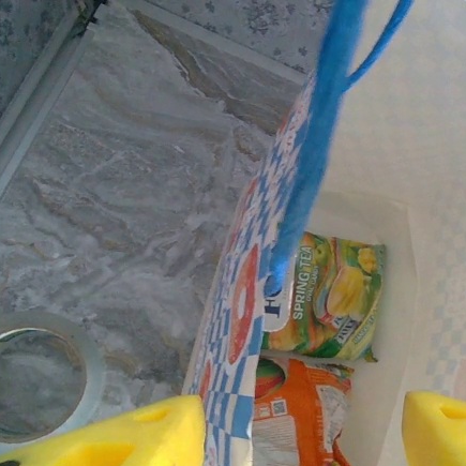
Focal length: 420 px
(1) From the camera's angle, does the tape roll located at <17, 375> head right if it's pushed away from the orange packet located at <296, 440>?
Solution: no
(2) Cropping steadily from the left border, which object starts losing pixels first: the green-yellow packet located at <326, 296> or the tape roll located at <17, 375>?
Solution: the tape roll
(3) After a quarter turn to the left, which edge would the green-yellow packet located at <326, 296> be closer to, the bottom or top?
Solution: top
